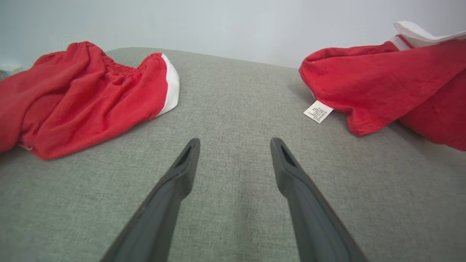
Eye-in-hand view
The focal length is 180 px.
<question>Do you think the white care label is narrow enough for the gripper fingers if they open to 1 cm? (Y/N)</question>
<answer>N</answer>
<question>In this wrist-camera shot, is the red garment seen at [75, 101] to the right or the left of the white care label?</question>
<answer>left</answer>
